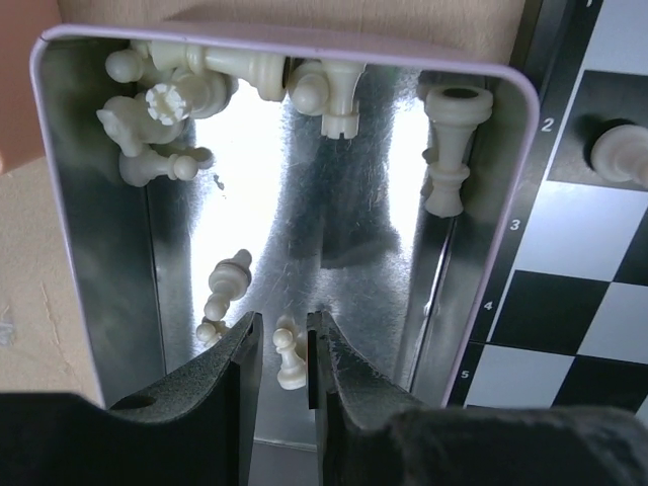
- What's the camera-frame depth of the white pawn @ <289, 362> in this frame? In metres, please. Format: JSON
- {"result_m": 0.183}
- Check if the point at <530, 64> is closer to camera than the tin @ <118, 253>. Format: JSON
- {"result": true}
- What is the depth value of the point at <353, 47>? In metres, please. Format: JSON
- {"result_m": 0.096}
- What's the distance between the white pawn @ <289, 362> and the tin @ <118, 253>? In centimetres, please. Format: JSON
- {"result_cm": 8.2}
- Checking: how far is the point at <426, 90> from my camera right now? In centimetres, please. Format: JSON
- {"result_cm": 13.6}
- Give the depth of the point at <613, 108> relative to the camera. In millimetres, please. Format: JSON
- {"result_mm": 122}
